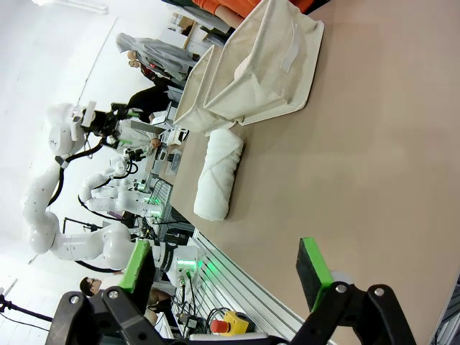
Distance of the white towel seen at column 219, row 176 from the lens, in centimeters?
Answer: 59.2 centimeters.
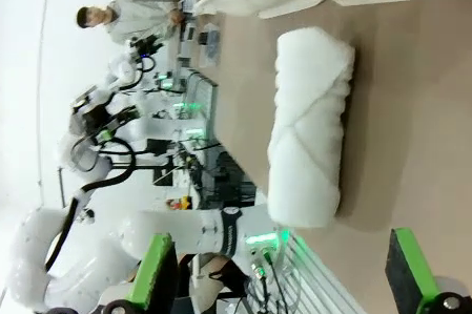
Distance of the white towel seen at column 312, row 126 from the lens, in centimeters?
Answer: 38.6 centimeters.
